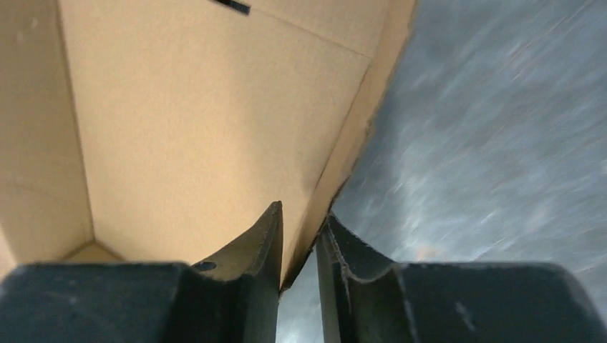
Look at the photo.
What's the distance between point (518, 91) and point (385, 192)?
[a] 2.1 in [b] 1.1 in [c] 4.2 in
[c] 4.2 in
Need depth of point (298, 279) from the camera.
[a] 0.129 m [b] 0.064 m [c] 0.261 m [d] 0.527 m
[c] 0.261 m
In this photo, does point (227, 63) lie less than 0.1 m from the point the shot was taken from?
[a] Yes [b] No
[b] No
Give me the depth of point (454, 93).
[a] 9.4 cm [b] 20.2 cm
[b] 20.2 cm
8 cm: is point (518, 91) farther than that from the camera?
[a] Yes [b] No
[a] Yes
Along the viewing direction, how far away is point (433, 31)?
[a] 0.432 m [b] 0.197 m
[b] 0.197 m
